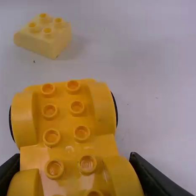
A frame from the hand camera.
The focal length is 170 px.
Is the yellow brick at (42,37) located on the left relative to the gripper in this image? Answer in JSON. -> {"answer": true}
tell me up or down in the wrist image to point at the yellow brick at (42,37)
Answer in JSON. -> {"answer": "up"}
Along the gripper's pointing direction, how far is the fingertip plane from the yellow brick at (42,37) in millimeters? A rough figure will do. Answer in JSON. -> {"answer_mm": 85}
